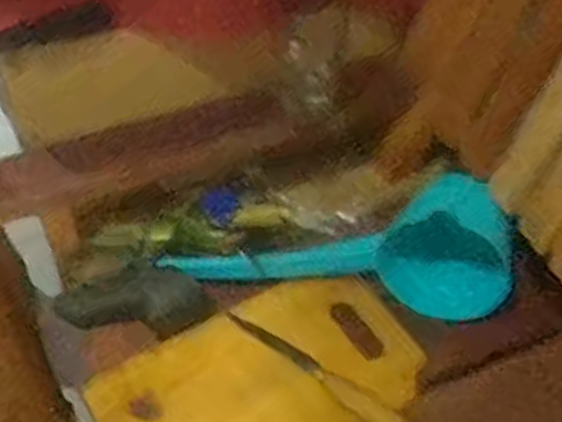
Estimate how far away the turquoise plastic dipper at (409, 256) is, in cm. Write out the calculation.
Opposite edges: (162, 258), (497, 312)
True size ≈ 34.7 cm
Apparent size = √((497 − 162)² + (312 − 258)²) = 339 px
Focal length ≈ 820 px
Distance from the camera = focal length × true size ÷ apparent size = 820 × 34.7 ÷ 339 = 83.9 cm
